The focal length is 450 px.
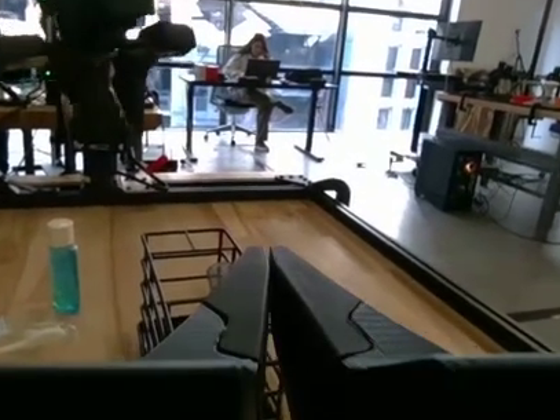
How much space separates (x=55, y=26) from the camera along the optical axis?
1.190 ft

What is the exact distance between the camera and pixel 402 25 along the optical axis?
4.955m

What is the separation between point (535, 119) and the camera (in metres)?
3.048

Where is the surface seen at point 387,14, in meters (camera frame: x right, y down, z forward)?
(1.145, -2.106, 4.870)

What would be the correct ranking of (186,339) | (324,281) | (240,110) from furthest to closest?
(240,110) > (324,281) > (186,339)

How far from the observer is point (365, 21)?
4.815 m

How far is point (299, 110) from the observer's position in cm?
463.3

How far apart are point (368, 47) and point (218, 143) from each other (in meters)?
1.997

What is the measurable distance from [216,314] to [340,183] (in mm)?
742

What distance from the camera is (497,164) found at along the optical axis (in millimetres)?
3535

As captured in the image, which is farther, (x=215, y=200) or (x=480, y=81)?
(x=480, y=81)

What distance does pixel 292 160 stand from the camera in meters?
4.015

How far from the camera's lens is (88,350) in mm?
369

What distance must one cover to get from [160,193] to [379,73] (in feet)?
15.398

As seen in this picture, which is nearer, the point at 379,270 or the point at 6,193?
the point at 379,270

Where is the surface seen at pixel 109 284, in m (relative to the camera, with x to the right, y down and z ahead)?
(-0.185, 0.081, 0.472)

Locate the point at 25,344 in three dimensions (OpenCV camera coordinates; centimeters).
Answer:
(-21.7, 11.5, 36.3)

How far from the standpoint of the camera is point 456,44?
3.941 metres

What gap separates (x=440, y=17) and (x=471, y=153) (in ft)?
8.201

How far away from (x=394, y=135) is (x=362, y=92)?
581 mm

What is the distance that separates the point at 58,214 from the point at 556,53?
165.82 inches

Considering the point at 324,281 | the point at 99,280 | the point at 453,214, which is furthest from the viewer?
the point at 453,214
